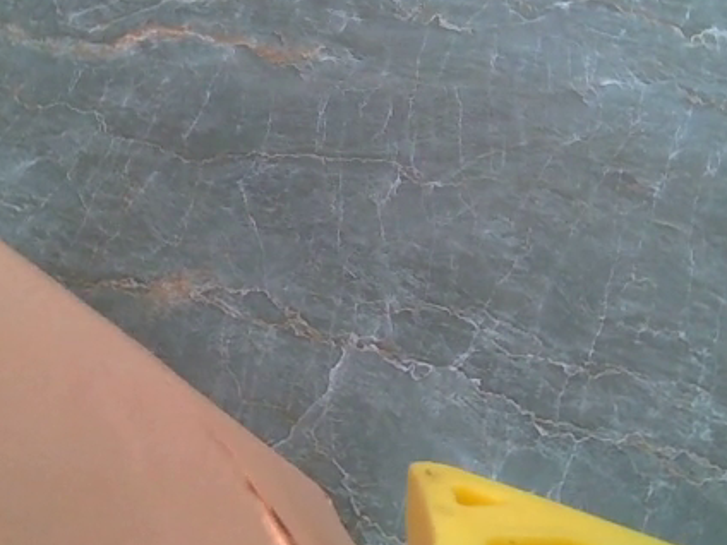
Can you tell how far the surface at x=105, y=304 is from the camera in inches? No need to be exact. Spell it out.
nine inches
How far away from the viewer does the surface at x=691, y=290 sit in inches? No need to be exact. Spell it out.
eight inches
the surface at x=460, y=487 vs the surface at x=587, y=446, which is further away
the surface at x=587, y=446
